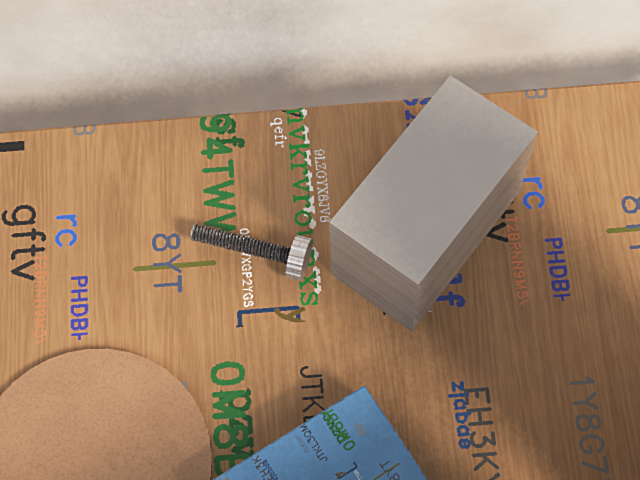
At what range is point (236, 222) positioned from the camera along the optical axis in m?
0.548

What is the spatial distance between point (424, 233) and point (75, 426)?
16.7 cm

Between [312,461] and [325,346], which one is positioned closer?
[312,461]

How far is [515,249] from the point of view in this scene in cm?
53.9

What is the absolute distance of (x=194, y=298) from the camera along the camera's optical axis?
53.5 cm

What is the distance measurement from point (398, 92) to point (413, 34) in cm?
6.0

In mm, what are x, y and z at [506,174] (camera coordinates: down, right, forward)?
(-26, 75, 490)

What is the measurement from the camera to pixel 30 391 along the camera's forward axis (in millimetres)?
518

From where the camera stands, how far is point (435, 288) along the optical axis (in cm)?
51.1

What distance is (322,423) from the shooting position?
48.7cm

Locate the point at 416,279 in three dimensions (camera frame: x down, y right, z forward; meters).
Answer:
(0.015, 0.037, 0.471)

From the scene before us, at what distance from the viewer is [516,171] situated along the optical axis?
1.663 ft

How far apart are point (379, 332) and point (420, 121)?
9.4 cm

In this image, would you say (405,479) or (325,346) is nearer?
(405,479)

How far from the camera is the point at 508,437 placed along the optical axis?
509 millimetres

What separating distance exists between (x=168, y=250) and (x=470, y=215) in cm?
14.2

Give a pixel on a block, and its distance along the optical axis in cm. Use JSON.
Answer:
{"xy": [430, 202], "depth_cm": 48.3}

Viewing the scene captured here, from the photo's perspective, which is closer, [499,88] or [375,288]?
[375,288]
